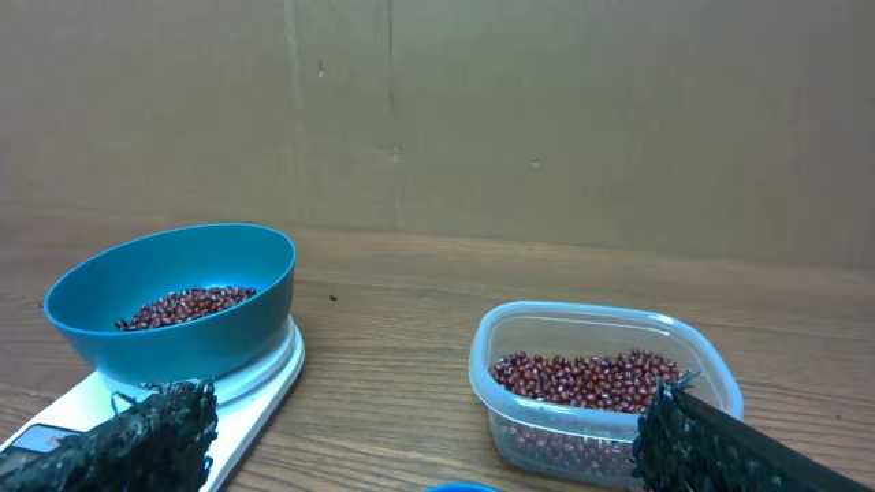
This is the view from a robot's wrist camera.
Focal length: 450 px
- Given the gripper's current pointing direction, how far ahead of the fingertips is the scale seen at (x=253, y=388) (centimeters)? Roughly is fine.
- about 18 cm
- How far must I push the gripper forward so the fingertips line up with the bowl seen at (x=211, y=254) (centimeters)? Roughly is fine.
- about 30 cm
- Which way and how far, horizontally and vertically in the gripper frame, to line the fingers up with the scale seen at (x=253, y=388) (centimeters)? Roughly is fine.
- left by 13 cm, down by 16 cm
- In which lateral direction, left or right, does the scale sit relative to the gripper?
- left
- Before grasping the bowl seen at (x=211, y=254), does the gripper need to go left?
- yes
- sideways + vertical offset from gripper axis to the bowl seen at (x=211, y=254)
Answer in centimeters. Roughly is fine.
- left by 21 cm, down by 11 cm
